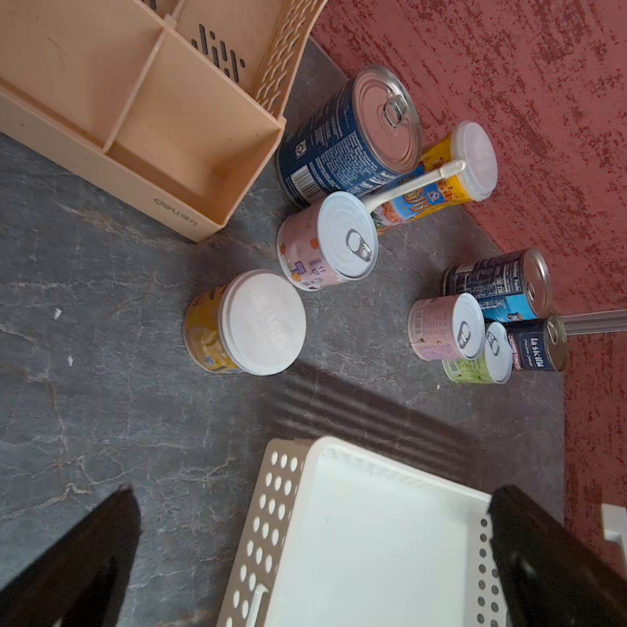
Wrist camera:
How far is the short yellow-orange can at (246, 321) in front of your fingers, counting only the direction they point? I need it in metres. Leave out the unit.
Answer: 0.14
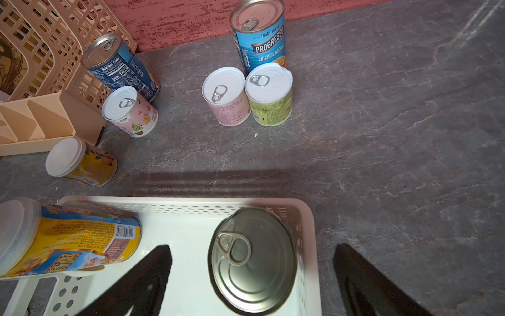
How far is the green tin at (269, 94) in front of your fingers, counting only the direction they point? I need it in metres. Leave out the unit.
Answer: 0.22
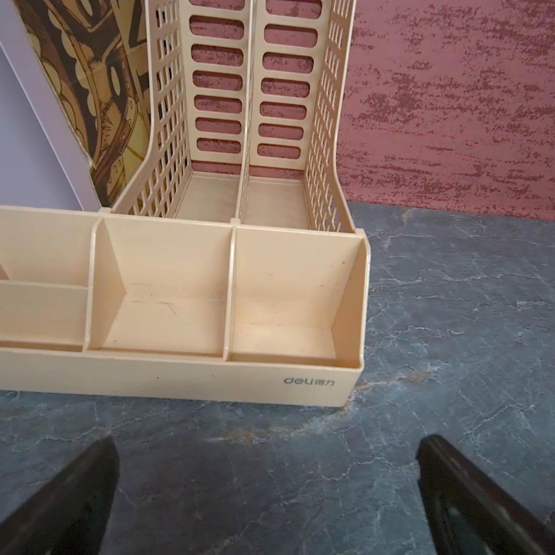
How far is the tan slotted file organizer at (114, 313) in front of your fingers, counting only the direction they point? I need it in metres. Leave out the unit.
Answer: 0.12
